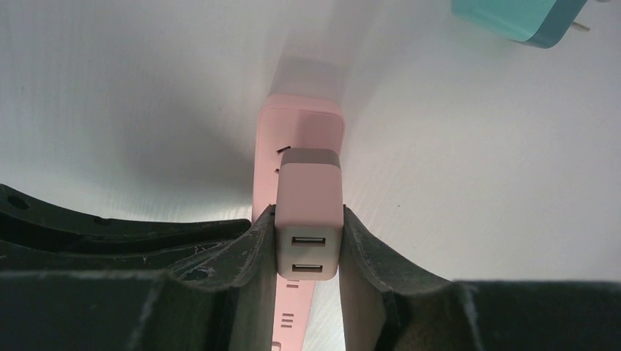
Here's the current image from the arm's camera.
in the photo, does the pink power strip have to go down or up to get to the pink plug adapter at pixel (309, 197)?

Down.

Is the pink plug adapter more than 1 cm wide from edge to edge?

Yep.

